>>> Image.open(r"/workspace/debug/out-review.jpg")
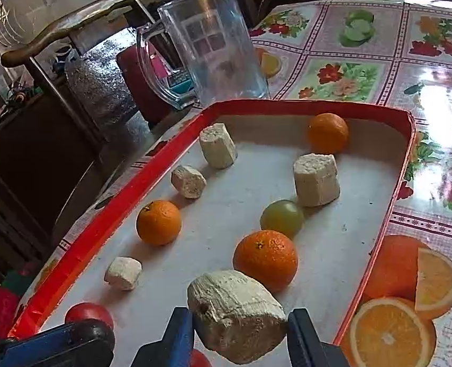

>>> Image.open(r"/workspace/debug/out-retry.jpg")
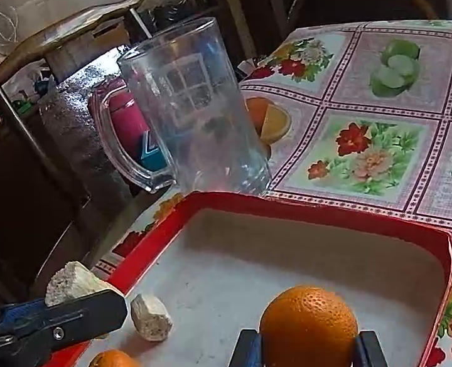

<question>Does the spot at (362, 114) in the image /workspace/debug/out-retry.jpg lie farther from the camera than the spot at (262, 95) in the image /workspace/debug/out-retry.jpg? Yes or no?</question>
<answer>no</answer>
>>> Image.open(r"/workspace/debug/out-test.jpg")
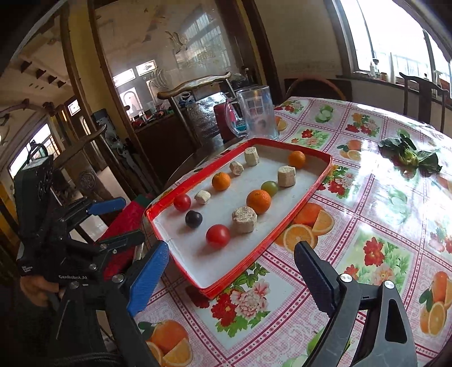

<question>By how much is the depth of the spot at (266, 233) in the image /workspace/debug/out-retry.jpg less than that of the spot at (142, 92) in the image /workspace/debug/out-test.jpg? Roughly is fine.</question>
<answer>81cm</answer>
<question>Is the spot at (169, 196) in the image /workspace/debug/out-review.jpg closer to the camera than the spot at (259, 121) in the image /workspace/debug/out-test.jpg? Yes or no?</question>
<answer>yes</answer>
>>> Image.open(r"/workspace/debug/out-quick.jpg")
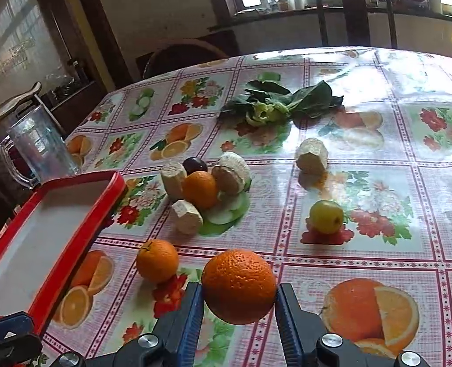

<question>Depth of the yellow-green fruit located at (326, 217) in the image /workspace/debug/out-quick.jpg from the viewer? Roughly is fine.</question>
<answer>19cm</answer>
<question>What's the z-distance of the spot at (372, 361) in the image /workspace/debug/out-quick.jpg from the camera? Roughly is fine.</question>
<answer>6cm</answer>
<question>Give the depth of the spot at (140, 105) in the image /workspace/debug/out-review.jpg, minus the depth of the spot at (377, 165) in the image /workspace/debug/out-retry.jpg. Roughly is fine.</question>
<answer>23cm</answer>
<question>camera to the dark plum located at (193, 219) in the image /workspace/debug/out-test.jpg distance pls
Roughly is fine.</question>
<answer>26cm</answer>
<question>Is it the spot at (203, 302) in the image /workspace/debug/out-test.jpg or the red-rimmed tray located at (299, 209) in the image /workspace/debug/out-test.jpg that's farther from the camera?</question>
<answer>the red-rimmed tray located at (299, 209) in the image /workspace/debug/out-test.jpg</answer>
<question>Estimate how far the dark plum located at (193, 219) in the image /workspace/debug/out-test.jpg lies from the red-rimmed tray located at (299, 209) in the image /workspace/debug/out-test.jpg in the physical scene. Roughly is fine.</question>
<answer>15cm</answer>
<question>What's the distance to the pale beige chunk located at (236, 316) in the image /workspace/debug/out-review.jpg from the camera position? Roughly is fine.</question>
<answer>11cm</answer>
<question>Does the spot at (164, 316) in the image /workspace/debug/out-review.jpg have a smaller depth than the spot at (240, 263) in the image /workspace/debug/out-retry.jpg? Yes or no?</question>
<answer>yes</answer>
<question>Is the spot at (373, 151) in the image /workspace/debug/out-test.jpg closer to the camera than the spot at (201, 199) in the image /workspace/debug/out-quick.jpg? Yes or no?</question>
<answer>no</answer>
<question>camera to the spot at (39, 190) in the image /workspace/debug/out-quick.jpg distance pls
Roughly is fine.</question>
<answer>38cm</answer>
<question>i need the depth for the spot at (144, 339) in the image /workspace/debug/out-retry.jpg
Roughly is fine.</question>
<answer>24cm</answer>
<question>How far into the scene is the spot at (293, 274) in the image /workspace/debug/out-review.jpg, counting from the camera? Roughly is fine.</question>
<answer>17cm</answer>
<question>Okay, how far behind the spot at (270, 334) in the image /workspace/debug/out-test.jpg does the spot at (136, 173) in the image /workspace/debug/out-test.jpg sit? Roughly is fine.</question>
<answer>105cm</answer>
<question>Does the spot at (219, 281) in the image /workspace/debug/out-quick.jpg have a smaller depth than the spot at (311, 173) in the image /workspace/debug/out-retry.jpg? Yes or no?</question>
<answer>yes</answer>
